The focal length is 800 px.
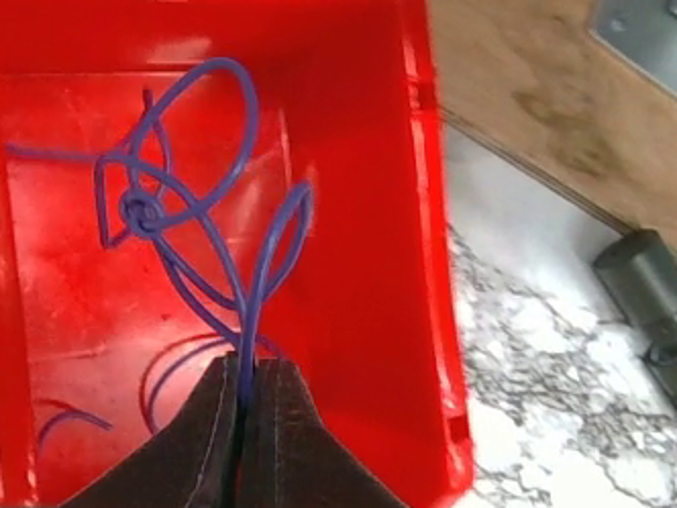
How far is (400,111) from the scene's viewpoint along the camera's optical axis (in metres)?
0.213

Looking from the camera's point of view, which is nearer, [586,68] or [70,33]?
[70,33]

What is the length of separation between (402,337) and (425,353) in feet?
0.034

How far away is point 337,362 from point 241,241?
0.051 meters

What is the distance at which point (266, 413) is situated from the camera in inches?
4.32

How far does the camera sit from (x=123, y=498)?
0.262ft

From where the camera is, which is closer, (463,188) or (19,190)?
(19,190)

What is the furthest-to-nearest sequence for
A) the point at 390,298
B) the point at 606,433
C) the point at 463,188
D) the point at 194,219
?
the point at 606,433 > the point at 463,188 > the point at 194,219 > the point at 390,298

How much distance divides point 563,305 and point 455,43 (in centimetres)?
11.7

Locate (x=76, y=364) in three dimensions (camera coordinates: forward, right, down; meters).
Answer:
(0.239, -0.080, 0.034)

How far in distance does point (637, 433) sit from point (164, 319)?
219 mm

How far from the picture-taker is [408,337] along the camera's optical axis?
0.724 ft

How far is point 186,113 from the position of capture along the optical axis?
0.257 metres

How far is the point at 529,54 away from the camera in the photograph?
1.026 feet

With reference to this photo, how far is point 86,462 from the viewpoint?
24.0cm

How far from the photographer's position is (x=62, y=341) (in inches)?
9.35

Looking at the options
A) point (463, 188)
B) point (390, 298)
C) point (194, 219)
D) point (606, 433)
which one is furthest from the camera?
point (606, 433)

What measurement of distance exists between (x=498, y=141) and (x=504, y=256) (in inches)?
1.79

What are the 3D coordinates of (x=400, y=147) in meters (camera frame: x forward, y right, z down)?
(0.214, 0.016, -0.028)

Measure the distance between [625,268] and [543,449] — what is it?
8.0 cm

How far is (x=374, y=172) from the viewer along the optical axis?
0.744ft

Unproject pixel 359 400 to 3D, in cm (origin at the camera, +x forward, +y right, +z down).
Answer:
(24.7, 0.6, 4.5)

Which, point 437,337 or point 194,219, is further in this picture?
point 194,219
